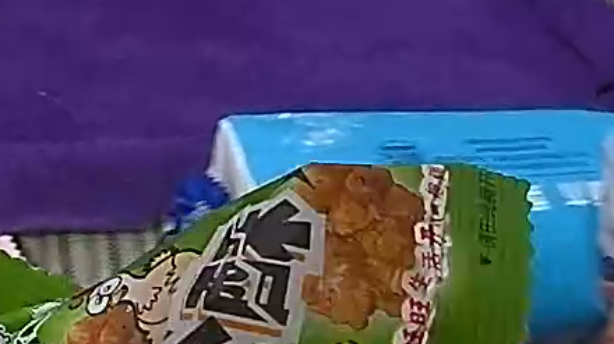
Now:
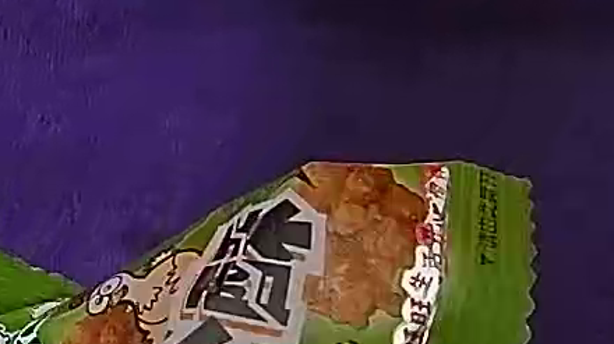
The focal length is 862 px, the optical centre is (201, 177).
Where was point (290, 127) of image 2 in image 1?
out of view
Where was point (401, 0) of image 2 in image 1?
out of view
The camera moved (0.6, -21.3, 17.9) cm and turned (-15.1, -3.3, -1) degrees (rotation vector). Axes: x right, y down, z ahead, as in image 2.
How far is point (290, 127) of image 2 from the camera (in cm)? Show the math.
In image 1: out of view, so can't triangulate
Estimated depth ≈ 18.4 cm
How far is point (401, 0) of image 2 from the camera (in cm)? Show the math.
In image 1: out of view, so can't triangulate
Estimated depth ≈ 18.6 cm
